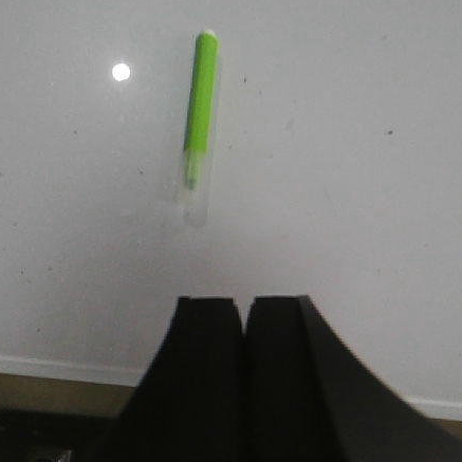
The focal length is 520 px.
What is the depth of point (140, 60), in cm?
38.3
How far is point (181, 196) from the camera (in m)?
0.35
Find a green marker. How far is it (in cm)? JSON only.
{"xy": [195, 149], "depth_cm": 35.7}
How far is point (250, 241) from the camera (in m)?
0.34
